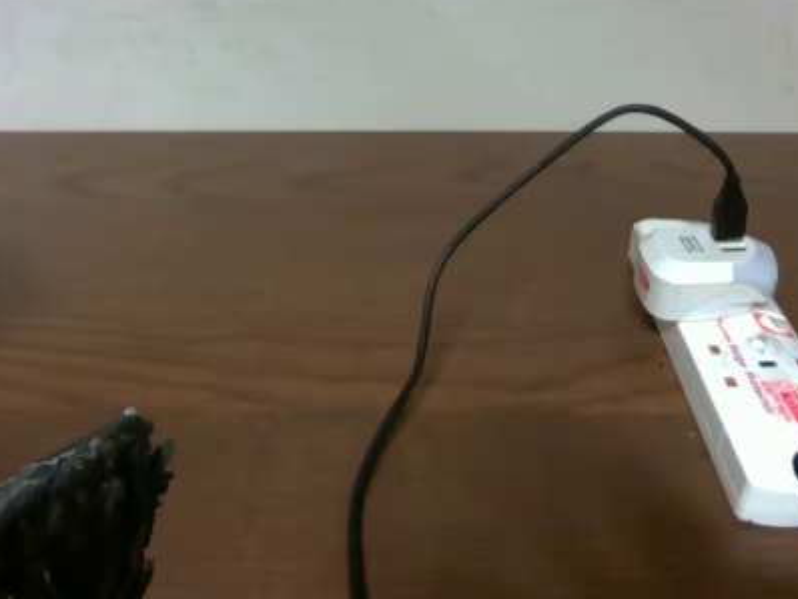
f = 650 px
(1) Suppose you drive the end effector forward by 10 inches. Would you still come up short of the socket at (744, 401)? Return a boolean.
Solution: false
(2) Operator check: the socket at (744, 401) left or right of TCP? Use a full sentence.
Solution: The lateral correction needed for the socket at (744, 401) is to the right.
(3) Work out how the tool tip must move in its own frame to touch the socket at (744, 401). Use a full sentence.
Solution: Go 4.9 inches to the right, 4.6 inches down and 6.4 inches forward.
